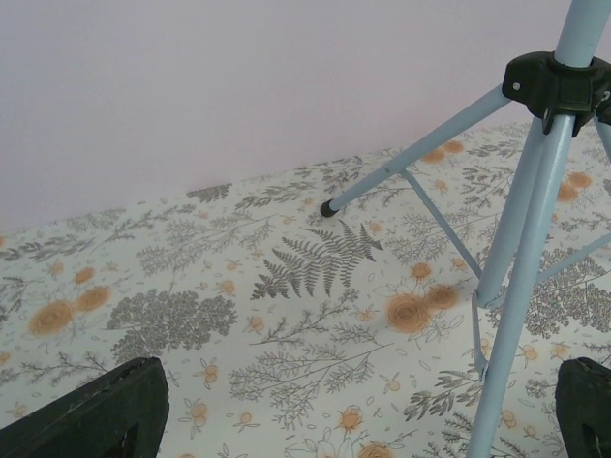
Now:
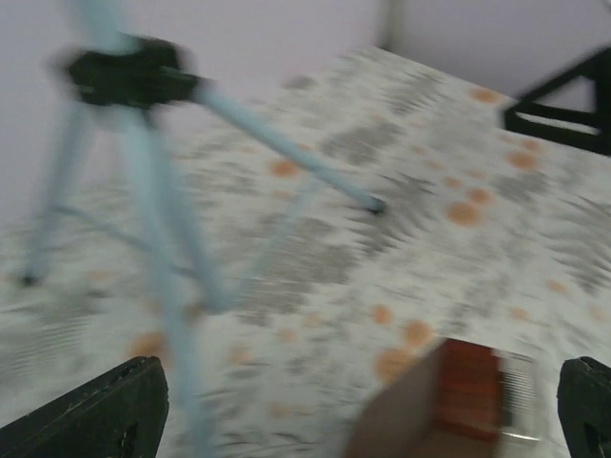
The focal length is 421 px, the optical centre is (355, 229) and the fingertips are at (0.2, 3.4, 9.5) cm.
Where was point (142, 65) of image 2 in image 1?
[593, 83]
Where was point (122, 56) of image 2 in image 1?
[575, 69]
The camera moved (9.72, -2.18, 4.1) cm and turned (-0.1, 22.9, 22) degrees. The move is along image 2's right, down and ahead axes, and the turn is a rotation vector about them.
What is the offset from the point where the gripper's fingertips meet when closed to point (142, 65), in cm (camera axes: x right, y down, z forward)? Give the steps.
Same point in image 1: (593, 83)
Lens distortion: small
With the camera's turn undone = (593, 83) rotated by (0.1, -22.9, -22) degrees = (345, 56)
Parallax in x = 345 − 142 = 203 px
Pixels from centre = 345 − 355 = -10 px
Depth = (focal length × move right − pixels from centre × move ahead) / parallax = (421 × 9.72 − (-10) × 4.1) / 203 = (4092.12 − (-41)) / 203 = 4133.12 / 203 = 20.4 cm
Right of the camera ≈ -10.5 cm
Down from the camera ≈ -8.0 cm
Offset = (right, down, depth) − fingertips = (-10.5, -8.0, 20.4) − (0.2, 3.4, 9.5) = (-10.7, -11.4, 10.9) cm
Would closing now pinch that exact spot? no
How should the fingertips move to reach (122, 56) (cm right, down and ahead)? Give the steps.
Same point in image 1: (575, 69)
Lens distortion: small
With the camera's turn undone = (575, 69) rotated by (0.1, -22.9, -22) degrees = (326, 48)
Parallax in x = 326 − 122 = 204 px
Pixels from centre = 326 − 355 = -29 px
Depth = (focal length × move right − pixels from centre × move ahead) / parallax = (421 × 9.72 − (-29) × 4.1) / 204 = (4092.12 − (-118.9)) / 204 = 4211.02 / 204 = 20.6 cm
Right of the camera ≈ -11.5 cm
Down from the camera ≈ -8.6 cm
Offset = (right, down, depth) − fingertips = (-11.5, -8.6, 20.6) − (0.2, 3.4, 9.5) = (-11.7, -12.0, 11.1) cm
Would closing now pinch that exact spot? no
